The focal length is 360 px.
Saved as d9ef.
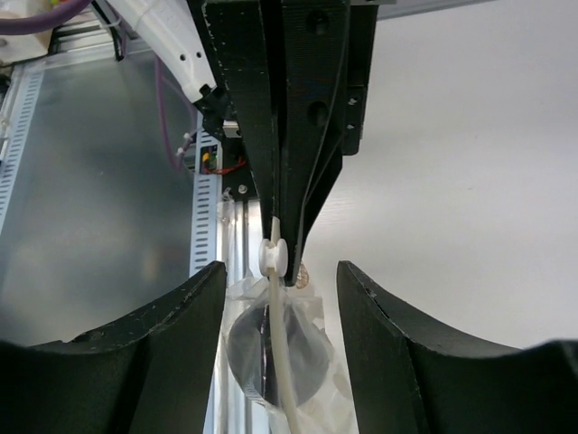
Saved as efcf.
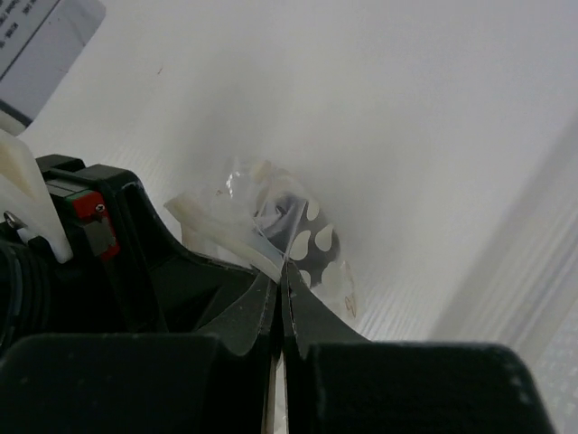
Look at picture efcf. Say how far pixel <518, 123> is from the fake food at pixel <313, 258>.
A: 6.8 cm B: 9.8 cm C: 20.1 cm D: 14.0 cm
C
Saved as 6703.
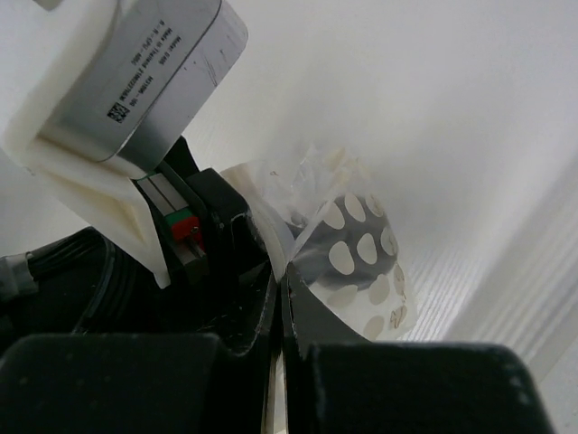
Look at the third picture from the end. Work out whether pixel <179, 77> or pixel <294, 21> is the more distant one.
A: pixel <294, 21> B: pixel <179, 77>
B
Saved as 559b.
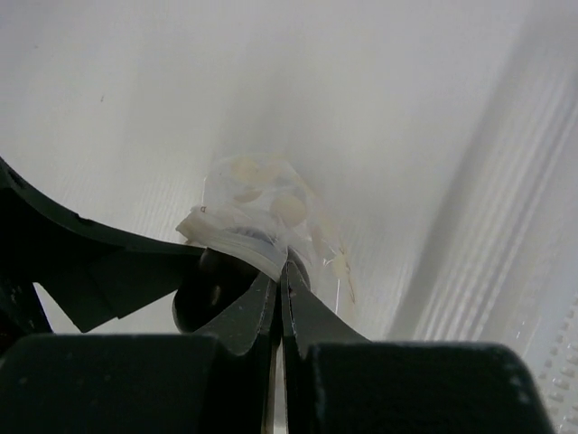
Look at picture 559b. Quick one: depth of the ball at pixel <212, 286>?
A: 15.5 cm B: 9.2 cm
A
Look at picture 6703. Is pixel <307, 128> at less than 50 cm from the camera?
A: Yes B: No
A
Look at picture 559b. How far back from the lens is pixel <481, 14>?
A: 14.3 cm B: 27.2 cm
B
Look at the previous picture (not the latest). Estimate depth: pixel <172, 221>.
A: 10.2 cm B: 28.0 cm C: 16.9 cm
A
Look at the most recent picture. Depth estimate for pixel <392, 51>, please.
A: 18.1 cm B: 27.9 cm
B
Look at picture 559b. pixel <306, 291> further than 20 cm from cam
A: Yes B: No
B
